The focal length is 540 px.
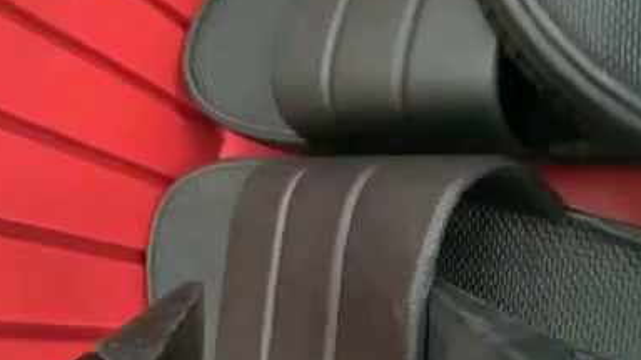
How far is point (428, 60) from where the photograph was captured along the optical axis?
0.447 feet

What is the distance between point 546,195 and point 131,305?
6.11 inches

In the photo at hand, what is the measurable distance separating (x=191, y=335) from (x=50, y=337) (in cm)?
12.1

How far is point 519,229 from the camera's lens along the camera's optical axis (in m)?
0.142

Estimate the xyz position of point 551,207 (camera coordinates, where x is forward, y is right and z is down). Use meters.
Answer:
(0.138, 0.056, 0.007)

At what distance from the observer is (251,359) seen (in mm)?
143

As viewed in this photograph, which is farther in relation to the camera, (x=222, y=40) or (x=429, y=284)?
(x=222, y=40)

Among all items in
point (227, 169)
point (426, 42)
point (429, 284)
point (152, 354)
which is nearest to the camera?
point (152, 354)

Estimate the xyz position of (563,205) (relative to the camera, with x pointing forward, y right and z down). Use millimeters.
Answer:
(140, 59, 7)

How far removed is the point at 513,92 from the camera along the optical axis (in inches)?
5.24

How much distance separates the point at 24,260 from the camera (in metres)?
0.168

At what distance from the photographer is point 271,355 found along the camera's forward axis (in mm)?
138

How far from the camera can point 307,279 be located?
133 mm

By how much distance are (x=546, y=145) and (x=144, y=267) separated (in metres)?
0.154

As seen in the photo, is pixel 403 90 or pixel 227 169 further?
pixel 227 169

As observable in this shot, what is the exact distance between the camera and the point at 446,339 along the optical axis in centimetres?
9.3

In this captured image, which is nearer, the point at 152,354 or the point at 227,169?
the point at 152,354

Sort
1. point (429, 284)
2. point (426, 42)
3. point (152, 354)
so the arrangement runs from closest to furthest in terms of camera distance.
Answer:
1. point (152, 354)
2. point (429, 284)
3. point (426, 42)

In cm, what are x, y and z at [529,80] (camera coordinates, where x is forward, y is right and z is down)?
(12.7, 4.6, -2.2)

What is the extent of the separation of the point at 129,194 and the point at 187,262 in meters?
0.040

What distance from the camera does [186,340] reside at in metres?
0.083

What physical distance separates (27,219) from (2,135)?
0.093ft

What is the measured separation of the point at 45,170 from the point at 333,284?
109 mm
